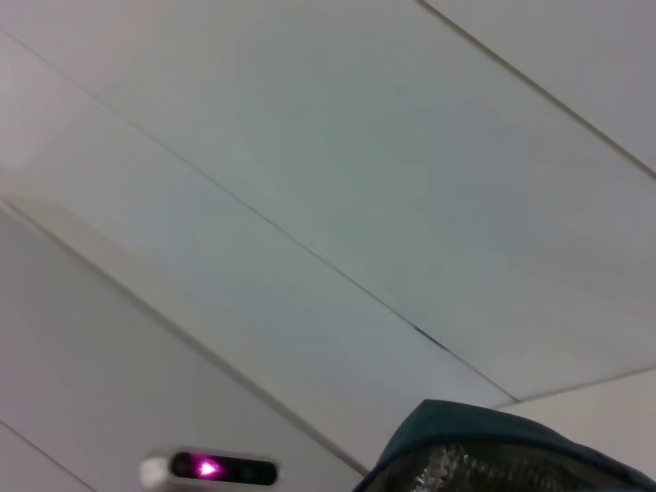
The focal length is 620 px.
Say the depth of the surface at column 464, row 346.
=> I'd estimate 27.6 inches.
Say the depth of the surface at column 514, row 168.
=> I'd estimate 18.4 inches.
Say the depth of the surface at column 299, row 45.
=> I'd estimate 19.0 inches.
